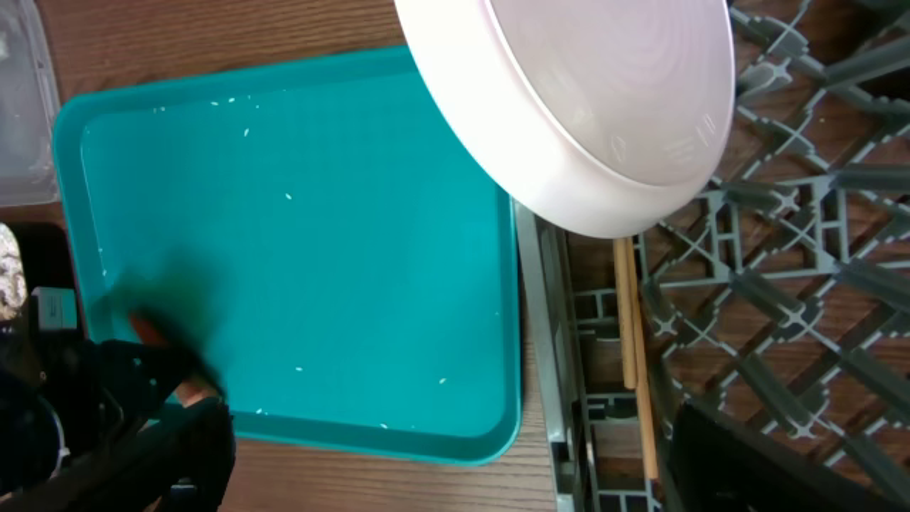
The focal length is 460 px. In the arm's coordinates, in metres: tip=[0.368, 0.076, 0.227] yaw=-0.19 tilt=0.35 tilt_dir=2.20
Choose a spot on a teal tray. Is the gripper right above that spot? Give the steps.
Teal tray: pixel (289, 214)
Going straight down, the gripper lands at: (525, 277)
Error right in the picture ≈ -0.199 m
Error up in the picture ≈ 0.013 m
Picture right, in the arm's axes = (cos(yaw), sin(yaw)) = (cos(-0.19), sin(-0.19)) = (0.982, -0.189)
Picture up, in the arm's axes = (-sin(yaw), cos(yaw)) = (0.189, 0.982)
Move = error right × picture right + error up × picture up = -0.199 × (0.982, -0.189) + 0.013 × (0.189, 0.982) = (-0.193, 0.050) m
Target = tip + move = (0.368, 0.076) + (-0.193, 0.050) = (0.175, 0.126) m
Length of the move = √((-0.193)² + 0.050²) = 0.199 m
Lined up (within 0.02 m)? 0.199 ≥ 0.02, so no
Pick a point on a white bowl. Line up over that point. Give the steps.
White bowl: pixel (579, 86)
Going straight down, the gripper lands at: (525, 277)
Error right in the picture ≈ 0.021 m
Error up in the picture ≈ 0.077 m
Picture right, in the arm's axes = (cos(yaw), sin(yaw)) = (cos(-0.19), sin(-0.19)) = (0.982, -0.189)
Picture up, in the arm's axes = (-sin(yaw), cos(yaw)) = (0.189, 0.982)
Move = error right × picture right + error up × picture up = 0.021 × (0.982, -0.189) + 0.077 × (0.189, 0.982) = (0.035, 0.072) m
Target = tip + move = (0.368, 0.076) + (0.035, 0.072) = (0.403, 0.148) m
Length of the move = √(0.035² + 0.072²) = 0.080 m
Already lined up (within 0.02 m)? 0.080 ≥ 0.02, so no
